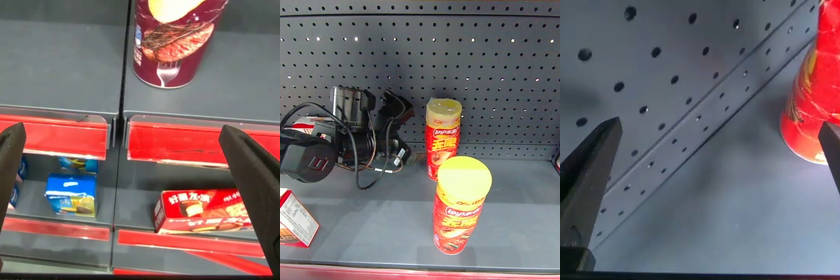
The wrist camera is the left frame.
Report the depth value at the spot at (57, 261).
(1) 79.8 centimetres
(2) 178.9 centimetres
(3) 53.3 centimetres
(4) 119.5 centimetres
(1) 79.8 centimetres
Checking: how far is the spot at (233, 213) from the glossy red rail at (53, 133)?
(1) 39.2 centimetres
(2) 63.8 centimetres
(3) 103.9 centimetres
(1) 39.2 centimetres
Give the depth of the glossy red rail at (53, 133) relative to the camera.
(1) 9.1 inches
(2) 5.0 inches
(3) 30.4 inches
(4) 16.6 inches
(1) 9.1 inches
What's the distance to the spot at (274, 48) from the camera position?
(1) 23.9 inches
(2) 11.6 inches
(2) 11.6 inches
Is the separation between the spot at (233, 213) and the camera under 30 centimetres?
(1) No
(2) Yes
(1) No
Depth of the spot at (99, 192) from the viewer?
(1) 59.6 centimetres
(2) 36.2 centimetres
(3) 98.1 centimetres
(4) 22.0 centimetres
(1) 59.6 centimetres
